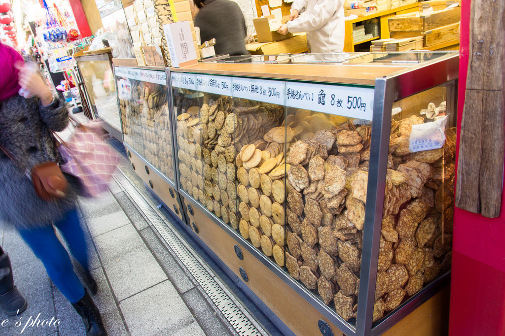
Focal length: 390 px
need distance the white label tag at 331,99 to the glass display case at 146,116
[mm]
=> 1427
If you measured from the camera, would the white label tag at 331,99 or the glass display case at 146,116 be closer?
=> white label tag
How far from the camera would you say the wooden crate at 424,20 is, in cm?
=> 272.8
